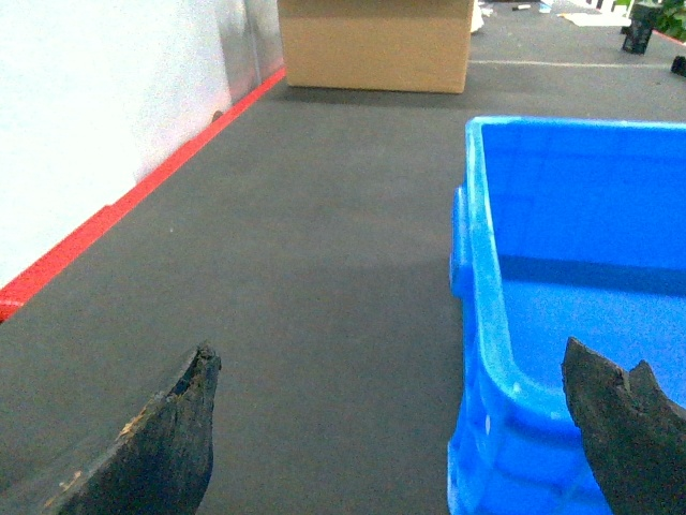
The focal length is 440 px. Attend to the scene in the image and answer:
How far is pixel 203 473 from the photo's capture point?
0.293 feet

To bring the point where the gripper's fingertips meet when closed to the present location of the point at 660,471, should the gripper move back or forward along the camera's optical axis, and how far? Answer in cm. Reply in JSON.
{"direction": "back", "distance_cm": 2.6}

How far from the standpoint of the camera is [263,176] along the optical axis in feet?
2.39

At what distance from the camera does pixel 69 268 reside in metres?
0.53

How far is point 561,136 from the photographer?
0.41 m

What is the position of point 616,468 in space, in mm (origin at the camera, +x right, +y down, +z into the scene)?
(52, 40, 85)

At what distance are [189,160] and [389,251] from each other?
17.92 inches

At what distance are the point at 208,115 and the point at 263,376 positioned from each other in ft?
2.38

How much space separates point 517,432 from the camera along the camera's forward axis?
19.7 centimetres

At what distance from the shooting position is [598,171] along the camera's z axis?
0.42 metres

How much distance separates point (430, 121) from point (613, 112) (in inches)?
16.20

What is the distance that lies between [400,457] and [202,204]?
0.48 metres

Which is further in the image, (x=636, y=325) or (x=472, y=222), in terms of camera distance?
(x=636, y=325)

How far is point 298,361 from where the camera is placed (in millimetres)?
404

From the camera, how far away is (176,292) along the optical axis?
49.1cm

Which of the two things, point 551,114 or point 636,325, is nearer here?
point 636,325

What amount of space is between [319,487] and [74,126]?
58.5cm

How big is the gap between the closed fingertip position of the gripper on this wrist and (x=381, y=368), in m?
0.30

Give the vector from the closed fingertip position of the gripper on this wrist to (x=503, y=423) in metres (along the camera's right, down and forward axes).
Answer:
(0.060, 0.049, 0.098)

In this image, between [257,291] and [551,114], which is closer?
[257,291]

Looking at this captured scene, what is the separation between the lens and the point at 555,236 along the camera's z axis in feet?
1.56

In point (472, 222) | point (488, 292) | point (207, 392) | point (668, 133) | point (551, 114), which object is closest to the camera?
point (207, 392)

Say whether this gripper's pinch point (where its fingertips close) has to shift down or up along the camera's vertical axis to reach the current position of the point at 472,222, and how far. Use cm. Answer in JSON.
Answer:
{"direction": "up", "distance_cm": 5.2}

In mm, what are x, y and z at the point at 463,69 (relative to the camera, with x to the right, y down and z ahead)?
(256, -462, 1003)

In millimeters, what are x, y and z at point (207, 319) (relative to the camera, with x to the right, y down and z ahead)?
(-152, 54, 454)

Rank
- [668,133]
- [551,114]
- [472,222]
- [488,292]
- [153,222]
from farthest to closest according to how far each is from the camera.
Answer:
[551,114] > [153,222] > [668,133] > [472,222] > [488,292]
